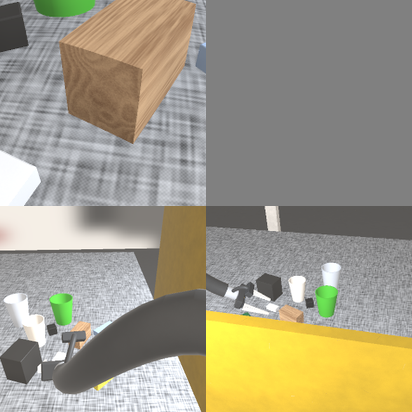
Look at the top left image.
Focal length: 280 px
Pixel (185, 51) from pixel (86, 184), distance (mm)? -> About 114 mm
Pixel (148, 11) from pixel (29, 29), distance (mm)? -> About 127 mm
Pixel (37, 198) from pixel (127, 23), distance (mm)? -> About 99 mm
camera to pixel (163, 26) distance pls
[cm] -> About 14.4 cm
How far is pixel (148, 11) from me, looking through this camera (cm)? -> About 15.6 cm
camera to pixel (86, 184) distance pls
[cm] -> About 13.3 cm
